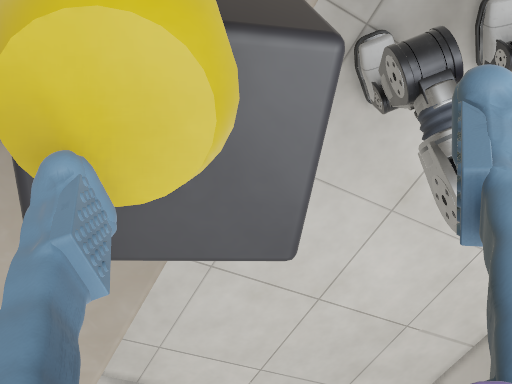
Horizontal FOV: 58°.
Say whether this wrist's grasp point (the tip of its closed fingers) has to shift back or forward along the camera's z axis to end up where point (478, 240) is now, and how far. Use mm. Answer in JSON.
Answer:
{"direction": "back", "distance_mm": 34}

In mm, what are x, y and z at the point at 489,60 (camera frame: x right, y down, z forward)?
(618, -348, 1227)

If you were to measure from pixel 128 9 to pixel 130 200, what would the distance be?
6.7 cm

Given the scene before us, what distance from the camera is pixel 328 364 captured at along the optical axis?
6.531 feet

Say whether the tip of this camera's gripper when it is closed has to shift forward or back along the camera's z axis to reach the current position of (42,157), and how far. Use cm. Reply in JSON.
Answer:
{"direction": "forward", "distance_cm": 1.9}

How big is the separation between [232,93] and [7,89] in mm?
72

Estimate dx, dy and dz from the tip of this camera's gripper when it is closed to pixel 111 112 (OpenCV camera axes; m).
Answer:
(-0.050, -0.014, 0.014)

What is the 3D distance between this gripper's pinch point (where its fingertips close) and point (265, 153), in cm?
17.0

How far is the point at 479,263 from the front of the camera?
5.787 ft

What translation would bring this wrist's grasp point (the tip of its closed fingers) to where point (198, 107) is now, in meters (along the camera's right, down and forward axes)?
(-0.022, -0.016, 0.017)

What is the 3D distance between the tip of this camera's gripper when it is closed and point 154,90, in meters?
0.043

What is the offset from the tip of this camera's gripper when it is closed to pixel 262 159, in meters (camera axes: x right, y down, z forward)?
(0.001, -0.010, 0.172)

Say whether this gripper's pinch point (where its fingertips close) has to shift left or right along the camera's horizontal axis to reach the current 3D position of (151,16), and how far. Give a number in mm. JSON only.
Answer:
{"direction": "left", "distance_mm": 34}

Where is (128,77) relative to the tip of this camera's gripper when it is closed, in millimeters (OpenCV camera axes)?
(-43, -24, 8)

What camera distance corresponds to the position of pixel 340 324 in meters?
1.851

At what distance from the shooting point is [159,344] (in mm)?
1765

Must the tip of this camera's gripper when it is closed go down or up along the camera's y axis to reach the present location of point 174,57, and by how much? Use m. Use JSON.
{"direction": "up", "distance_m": 0.030}

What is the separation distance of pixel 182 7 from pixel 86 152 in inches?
2.24

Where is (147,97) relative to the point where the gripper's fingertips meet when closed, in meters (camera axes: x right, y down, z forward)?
(-0.038, -0.019, 0.013)

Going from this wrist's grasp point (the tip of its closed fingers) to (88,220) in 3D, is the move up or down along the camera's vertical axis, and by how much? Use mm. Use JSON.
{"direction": "down", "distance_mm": 19}
